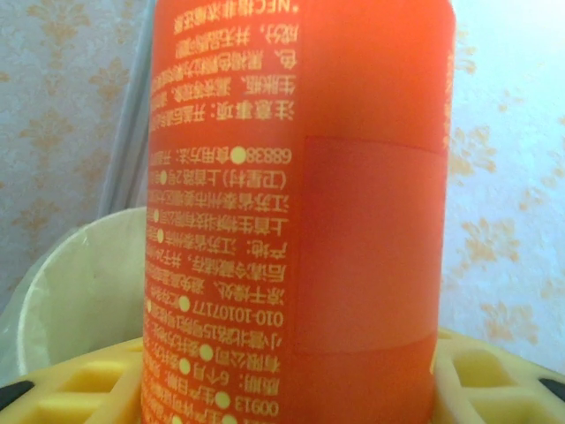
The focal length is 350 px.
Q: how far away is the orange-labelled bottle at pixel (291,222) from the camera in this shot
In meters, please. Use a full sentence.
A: Relative to the camera, the orange-labelled bottle at pixel (291,222) sits at a depth of 0.046 meters.
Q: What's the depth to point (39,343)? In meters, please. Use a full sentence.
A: The z-distance from the camera to point (39,343) is 0.200 meters.
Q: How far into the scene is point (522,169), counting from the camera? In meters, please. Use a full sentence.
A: The range from the camera to point (522,169) is 0.318 meters.
